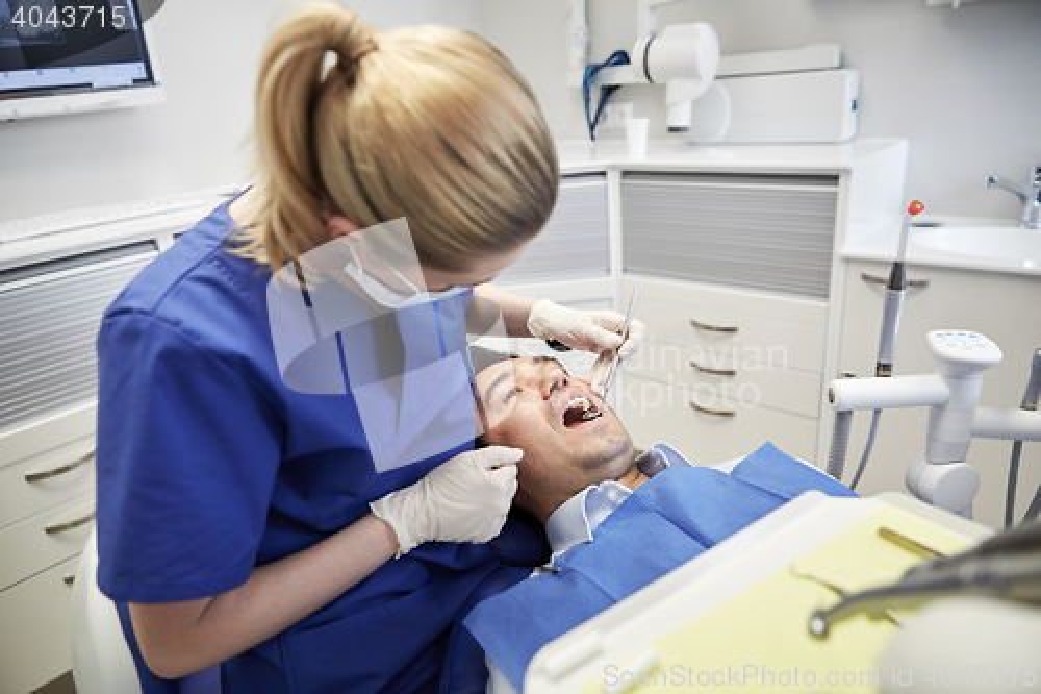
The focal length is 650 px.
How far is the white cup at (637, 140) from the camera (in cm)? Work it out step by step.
Edges: (637, 117), (637, 158)
True size ~ 13.6 cm
Size in pixels = 158 - 117 = 41 px
Depth = focal length * true size / size in pixels = 650 * 13.6 / 41 = 215.6 cm
